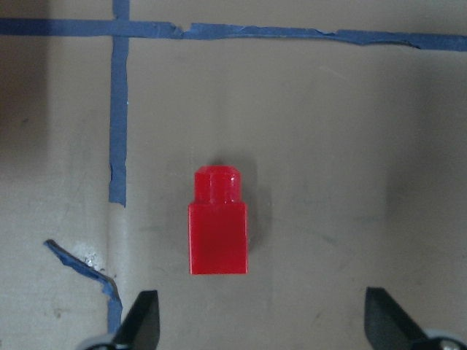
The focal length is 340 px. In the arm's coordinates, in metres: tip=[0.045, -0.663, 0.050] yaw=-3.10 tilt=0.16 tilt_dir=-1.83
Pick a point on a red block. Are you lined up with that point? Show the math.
Red block: pixel (217, 209)
Where the gripper would land: (250, 271)
Error right in the image ≈ -0.019 m
Error up in the image ≈ 0.041 m
Image right, in the arm's axes = (cos(yaw), sin(yaw)) = (cos(-3.10), sin(-3.10)) = (-0.999, -0.042)
Image up, in the arm's axes = (-sin(yaw), cos(yaw)) = (0.042, -0.999)
Move = error right × image right + error up × image up = -0.019 × (-0.999, -0.042) + 0.041 × (0.042, -0.999) = (0.021, -0.040) m
New position = tip + move = (0.045, -0.663) + (0.021, -0.040) = (0.066, -0.703) m
Distance to move = √(0.021² + (-0.040)²) = 0.045 m
Lined up (within 0.02 m)? 0.045 ≥ 0.02, so no
